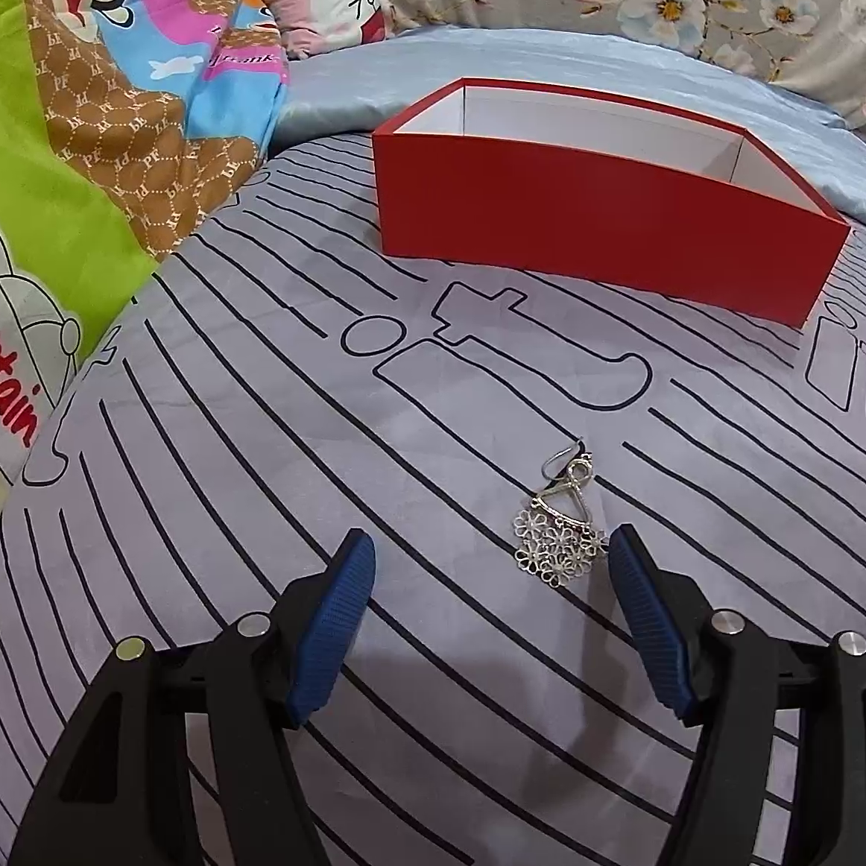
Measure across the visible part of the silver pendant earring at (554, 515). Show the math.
Physical size ≈ 2.3 cm
Endpoints: (514, 521), (589, 511)
Apparent size = sqrt((589 - 514)^2 + (521 - 511)^2) = 76 px
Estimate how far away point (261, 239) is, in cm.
22.4
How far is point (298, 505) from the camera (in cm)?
12.8
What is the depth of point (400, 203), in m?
0.20
